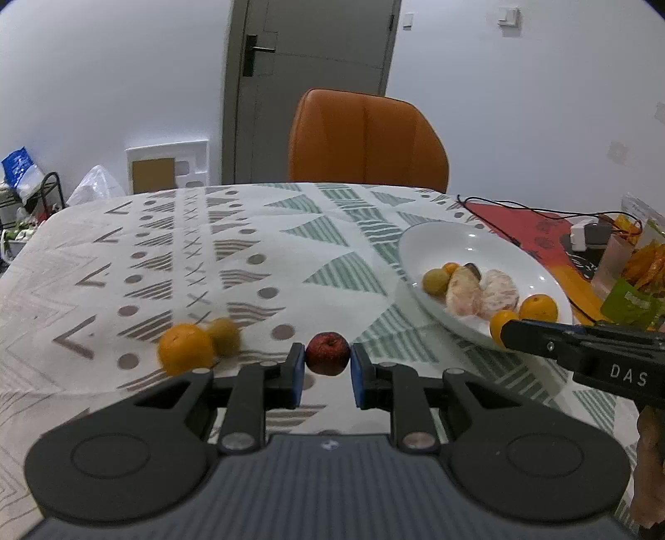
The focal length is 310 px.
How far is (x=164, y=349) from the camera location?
6.91 inches

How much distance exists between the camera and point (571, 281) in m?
0.396

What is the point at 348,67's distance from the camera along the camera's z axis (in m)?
1.399

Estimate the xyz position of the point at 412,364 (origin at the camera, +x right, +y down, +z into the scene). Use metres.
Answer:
(0.065, 0.068, 0.229)

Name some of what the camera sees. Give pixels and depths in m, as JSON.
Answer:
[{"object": "chair", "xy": [368, 142], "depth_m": 0.775}]

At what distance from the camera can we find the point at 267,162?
1605 mm

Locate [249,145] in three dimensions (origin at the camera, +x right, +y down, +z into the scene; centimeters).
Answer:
(-42.7, -71.1, 151.5)

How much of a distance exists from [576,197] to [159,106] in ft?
5.883

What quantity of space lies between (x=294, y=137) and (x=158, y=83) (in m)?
1.149

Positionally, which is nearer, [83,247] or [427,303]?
[427,303]

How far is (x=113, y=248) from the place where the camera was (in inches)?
11.38

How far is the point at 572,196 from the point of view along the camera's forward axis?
2.227 feet

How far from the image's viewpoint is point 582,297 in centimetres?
36.3

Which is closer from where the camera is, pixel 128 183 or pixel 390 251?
pixel 390 251

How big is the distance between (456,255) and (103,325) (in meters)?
0.374

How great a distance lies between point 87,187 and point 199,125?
663mm

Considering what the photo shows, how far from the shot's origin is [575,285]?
38.8 centimetres

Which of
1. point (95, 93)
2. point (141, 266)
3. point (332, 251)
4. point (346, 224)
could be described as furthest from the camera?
point (95, 93)
